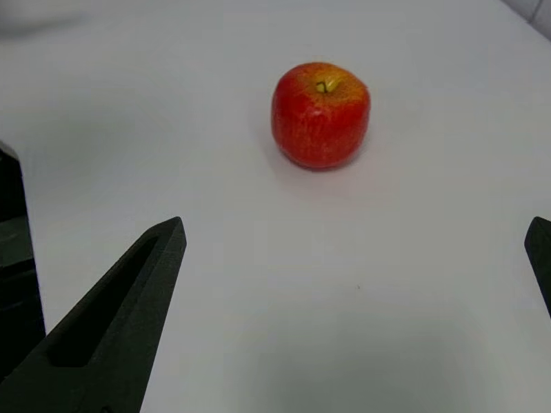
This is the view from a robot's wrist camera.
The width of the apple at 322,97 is 2.9 inches.
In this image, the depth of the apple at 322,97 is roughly 12.5 inches.
